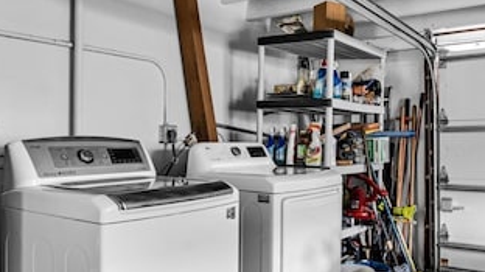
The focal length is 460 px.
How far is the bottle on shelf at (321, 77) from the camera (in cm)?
307.6
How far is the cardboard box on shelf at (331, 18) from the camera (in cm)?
317.6
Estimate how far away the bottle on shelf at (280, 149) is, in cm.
346.1
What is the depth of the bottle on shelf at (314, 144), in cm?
319.7
